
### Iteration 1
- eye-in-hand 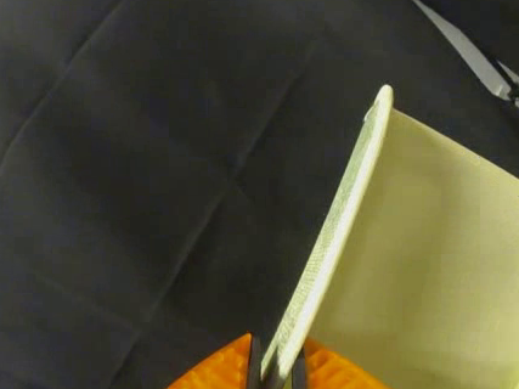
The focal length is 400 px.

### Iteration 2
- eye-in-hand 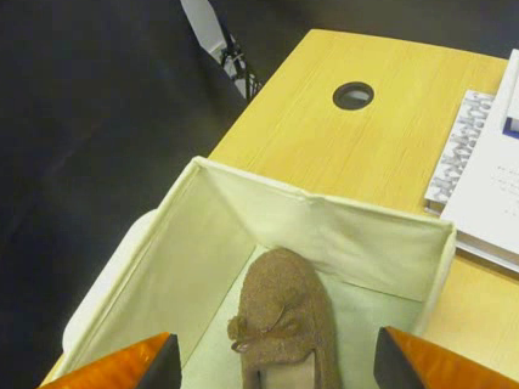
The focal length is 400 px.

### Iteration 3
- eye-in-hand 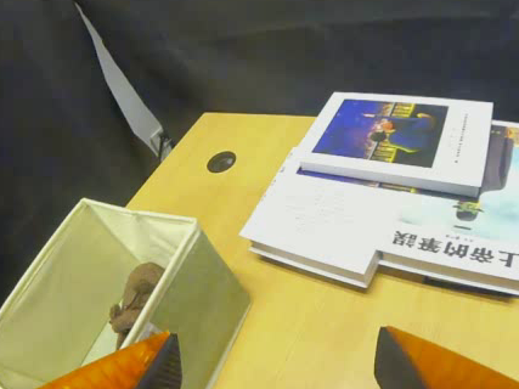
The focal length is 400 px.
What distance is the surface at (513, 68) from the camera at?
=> Somewhere near 516 millimetres.
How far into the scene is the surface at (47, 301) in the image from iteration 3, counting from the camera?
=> 432 millimetres or so.
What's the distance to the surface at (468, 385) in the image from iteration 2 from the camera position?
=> Approximately 93 millimetres.
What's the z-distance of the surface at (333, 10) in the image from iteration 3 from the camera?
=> Maybe 601 millimetres.
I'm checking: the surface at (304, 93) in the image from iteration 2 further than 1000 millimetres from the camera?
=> No.
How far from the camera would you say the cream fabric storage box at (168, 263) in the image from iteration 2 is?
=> Around 310 millimetres.
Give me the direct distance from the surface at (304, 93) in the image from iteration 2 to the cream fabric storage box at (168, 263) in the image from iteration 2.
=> Approximately 376 millimetres.
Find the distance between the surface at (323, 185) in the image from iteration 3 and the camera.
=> I'd say 493 millimetres.
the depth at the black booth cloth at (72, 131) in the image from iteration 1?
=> Somewhere near 640 millimetres.
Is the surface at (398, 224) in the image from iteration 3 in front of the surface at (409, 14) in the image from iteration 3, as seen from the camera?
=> Yes.
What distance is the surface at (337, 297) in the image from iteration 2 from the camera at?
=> It's 374 millimetres away.
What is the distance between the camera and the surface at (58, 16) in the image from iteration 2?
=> Its depth is about 619 millimetres.
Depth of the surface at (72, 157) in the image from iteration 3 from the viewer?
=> Approximately 1004 millimetres.
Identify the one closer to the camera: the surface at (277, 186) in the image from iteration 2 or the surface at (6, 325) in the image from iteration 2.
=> The surface at (277, 186) in the image from iteration 2, by the look of it.
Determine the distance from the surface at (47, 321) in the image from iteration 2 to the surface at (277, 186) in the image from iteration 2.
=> approx 880 millimetres
